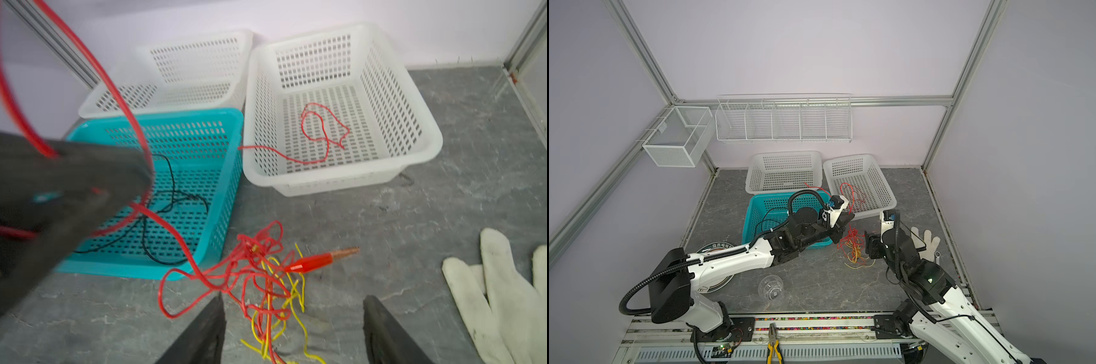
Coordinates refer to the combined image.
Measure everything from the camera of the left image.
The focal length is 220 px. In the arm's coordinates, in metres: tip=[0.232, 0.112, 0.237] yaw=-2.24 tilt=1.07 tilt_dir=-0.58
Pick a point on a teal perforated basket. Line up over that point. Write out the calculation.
Teal perforated basket: at (155, 116)
Going straight down, the gripper lands at: (322, 330)
Error right in the image ~ -0.272 m
Error up in the image ~ 0.310 m
Image right, in the arm's axes = (cos(yaw), sin(yaw)) = (cos(-2.24), sin(-2.24)) = (-0.620, -0.784)
Image up, in the arm's axes = (-sin(yaw), cos(yaw)) = (0.784, -0.620)
Move = error right * image right + error up * image up = -0.272 * (-0.620, -0.784) + 0.310 * (0.784, -0.620) = (0.412, 0.021) m
Goal = tip + move = (0.232, 0.112) + (0.412, 0.021) = (0.644, 0.133) m
Distance to move = sqrt(0.412**2 + 0.021**2) = 0.413 m
Lined up before the move (within 0.02 m)? 0.413 >= 0.02, so no
